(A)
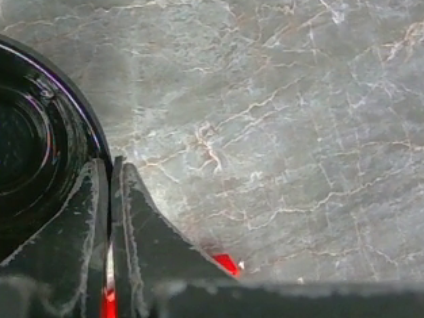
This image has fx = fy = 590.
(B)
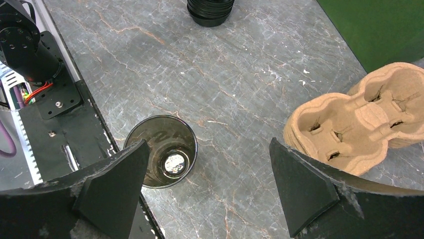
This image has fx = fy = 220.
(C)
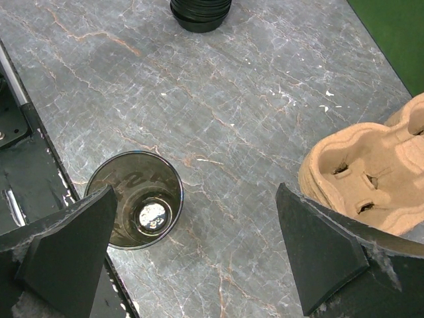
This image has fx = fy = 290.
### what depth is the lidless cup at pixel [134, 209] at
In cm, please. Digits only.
33.4

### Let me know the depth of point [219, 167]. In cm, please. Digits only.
36.0

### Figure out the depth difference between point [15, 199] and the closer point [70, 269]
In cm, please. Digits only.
24.3

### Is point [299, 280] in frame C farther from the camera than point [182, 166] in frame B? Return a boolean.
False

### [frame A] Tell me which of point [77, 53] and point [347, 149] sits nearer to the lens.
point [77, 53]

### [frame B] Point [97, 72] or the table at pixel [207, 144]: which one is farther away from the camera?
point [97, 72]

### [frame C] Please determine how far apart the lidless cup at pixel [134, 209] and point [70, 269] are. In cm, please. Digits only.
24.5

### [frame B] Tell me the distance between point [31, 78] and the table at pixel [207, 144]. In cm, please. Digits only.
32.3

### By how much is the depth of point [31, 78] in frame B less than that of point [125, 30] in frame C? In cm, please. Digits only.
7.2

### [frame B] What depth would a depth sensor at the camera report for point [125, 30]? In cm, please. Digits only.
44.7

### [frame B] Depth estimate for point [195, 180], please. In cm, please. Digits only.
33.1

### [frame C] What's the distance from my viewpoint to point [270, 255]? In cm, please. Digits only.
32.3

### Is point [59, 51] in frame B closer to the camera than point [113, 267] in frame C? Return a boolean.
False

